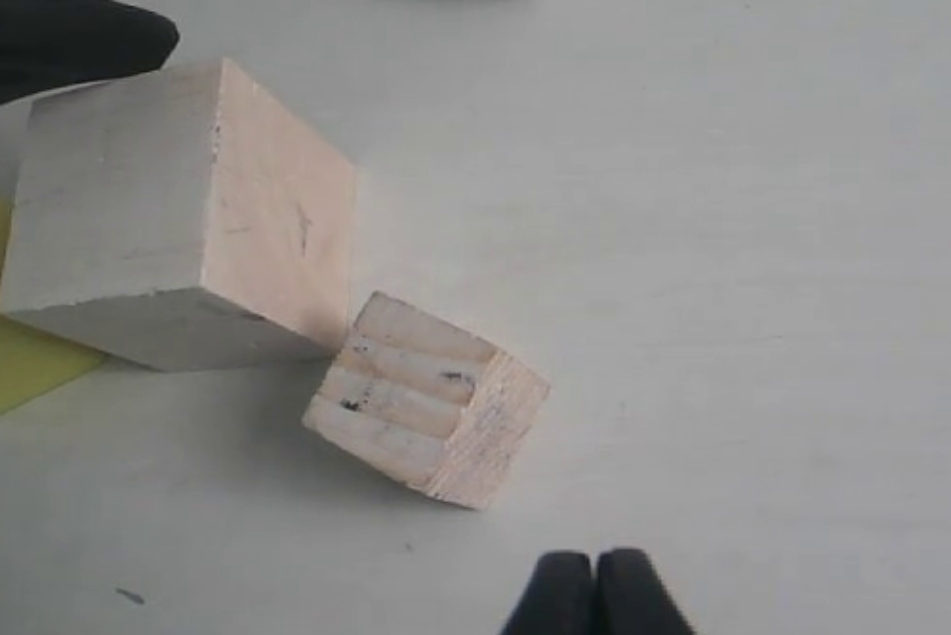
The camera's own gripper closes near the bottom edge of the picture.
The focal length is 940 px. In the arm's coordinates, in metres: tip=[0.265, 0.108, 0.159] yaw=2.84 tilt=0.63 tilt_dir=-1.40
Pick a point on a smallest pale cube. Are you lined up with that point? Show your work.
Smallest pale cube: at (425, 401)
Going straight down, the gripper lands at: (763, 583)
Error right in the image ≈ -0.095 m
Error up in the image ≈ 0.053 m
Image right, in the arm's axes = (cos(yaw), sin(yaw)) = (cos(2.84), sin(2.84)) = (-0.955, 0.297)
Image up, in the arm's axes = (-sin(yaw), cos(yaw)) = (-0.297, -0.955)
Move = error right * image right + error up * image up = -0.095 * (-0.955, 0.297) + 0.053 * (-0.297, -0.955) = (0.075, -0.079) m
Goal = tip + move = (0.265, 0.108) + (0.075, -0.079) = (0.340, 0.029) m
Distance to move = sqrt(0.075^2 + (-0.079)^2) = 0.109 m
Lined up (within 0.02 m)? 0.109 >= 0.02, so no
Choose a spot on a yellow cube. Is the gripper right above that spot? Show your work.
Yellow cube: at (23, 363)
Going straight down, the gripper lands at: (763, 583)
Error right in the image ≈ -0.286 m
Error up in the image ≈ 0.080 m
Image right, in the arm's axes = (cos(yaw), sin(yaw)) = (cos(2.84), sin(2.84)) = (-0.955, 0.297)
Image up, in the arm's axes = (-sin(yaw), cos(yaw)) = (-0.297, -0.955)
Move = error right * image right + error up * image up = -0.286 * (-0.955, 0.297) + 0.080 * (-0.297, -0.955) = (0.249, -0.161) m
Goal = tip + move = (0.265, 0.108) + (0.249, -0.161) = (0.514, -0.053) m
Distance to move = sqrt(0.249^2 + (-0.161)^2) = 0.297 m
Lined up (within 0.02 m)? 0.297 >= 0.02, so no
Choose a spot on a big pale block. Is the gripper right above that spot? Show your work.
Big pale block: at (180, 243)
Going straight down, the gripper lands at: (763, 583)
Error right in the image ≈ -0.165 m
Error up in the image ≈ 0.100 m
Image right, in the arm's axes = (cos(yaw), sin(yaw)) = (cos(2.84), sin(2.84)) = (-0.955, 0.297)
Image up, in the arm's axes = (-sin(yaw), cos(yaw)) = (-0.297, -0.955)
Move = error right * image right + error up * image up = -0.165 * (-0.955, 0.297) + 0.100 * (-0.297, -0.955) = (0.128, -0.145) m
Goal = tip + move = (0.265, 0.108) + (0.128, -0.145) = (0.393, -0.037) m
Distance to move = sqrt(0.128^2 + (-0.145)^2) = 0.193 m
Lined up (within 0.02 m)? 0.193 >= 0.02, so no
